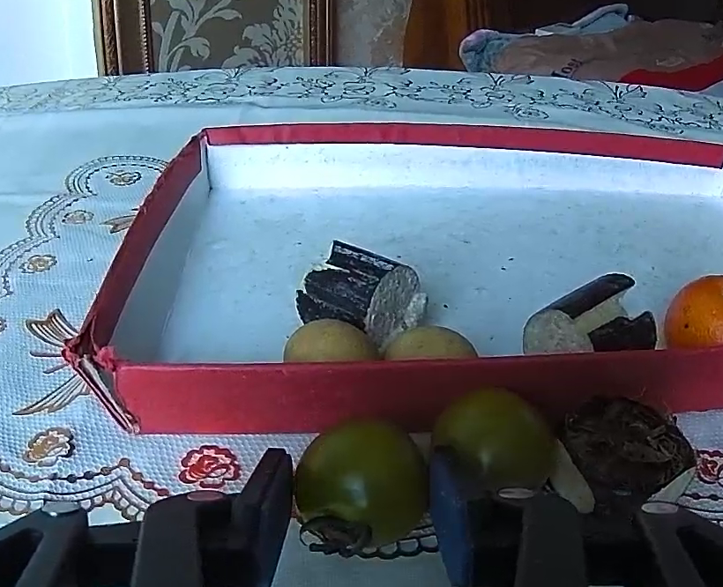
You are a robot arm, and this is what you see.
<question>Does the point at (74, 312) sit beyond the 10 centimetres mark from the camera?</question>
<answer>Yep</answer>
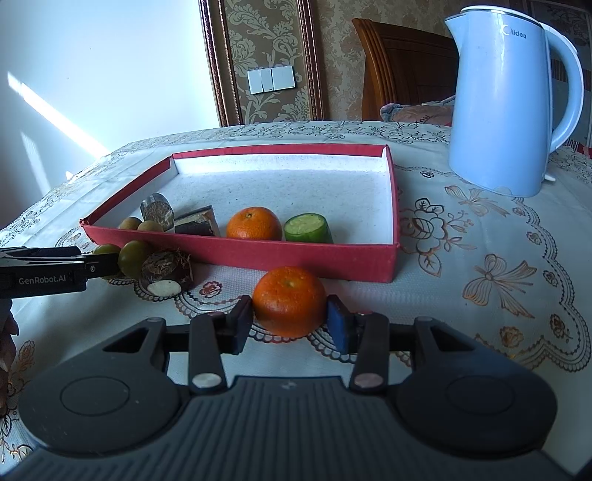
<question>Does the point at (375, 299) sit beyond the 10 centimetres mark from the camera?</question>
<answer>Yep</answer>
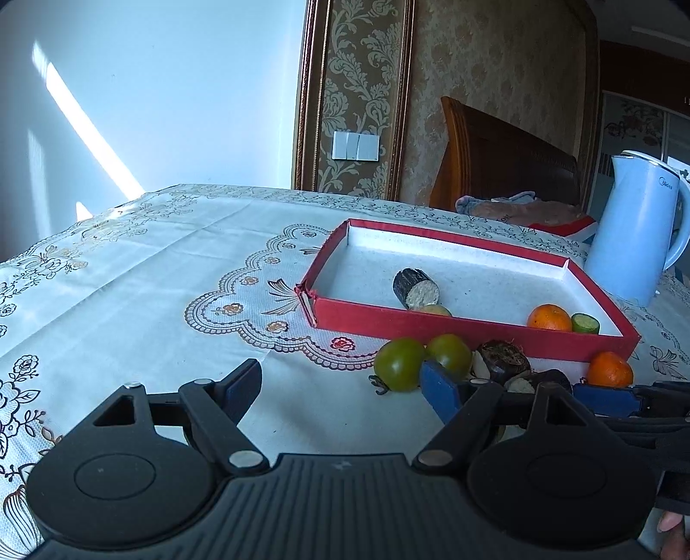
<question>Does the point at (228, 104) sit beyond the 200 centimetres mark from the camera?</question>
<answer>Nope</answer>
